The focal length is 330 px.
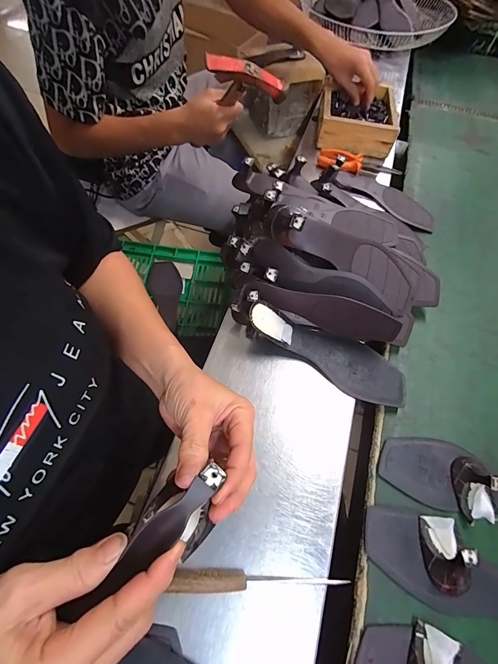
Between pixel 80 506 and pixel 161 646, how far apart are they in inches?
5.52

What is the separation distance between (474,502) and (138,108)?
0.86m

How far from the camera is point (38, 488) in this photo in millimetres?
223

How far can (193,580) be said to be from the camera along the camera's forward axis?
11.77 inches

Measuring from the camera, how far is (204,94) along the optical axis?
1.868 feet

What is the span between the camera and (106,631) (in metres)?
0.18

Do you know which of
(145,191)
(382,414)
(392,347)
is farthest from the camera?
(145,191)

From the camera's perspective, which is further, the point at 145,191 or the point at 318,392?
the point at 145,191

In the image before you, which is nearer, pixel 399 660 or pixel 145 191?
pixel 399 660

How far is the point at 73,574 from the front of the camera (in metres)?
0.20

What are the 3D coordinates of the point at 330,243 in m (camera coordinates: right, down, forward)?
(0.105, -0.114, 0.418)

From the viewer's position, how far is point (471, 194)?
0.68 metres

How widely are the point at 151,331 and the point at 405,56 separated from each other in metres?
1.10

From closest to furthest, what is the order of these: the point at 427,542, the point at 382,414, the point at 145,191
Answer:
the point at 427,542, the point at 382,414, the point at 145,191

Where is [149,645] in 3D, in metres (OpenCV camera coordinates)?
(-0.086, 0.271, 0.282)

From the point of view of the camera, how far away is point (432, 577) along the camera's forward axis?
33.5 cm

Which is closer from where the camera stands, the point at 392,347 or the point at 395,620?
the point at 395,620

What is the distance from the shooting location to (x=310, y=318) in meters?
0.45

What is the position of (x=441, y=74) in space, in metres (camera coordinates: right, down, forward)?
(0.592, -0.794, 1.005)

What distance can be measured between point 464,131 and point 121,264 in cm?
90.4

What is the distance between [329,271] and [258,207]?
0.500 feet

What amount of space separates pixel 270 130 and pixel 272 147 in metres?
0.04

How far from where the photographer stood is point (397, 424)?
41.9 cm
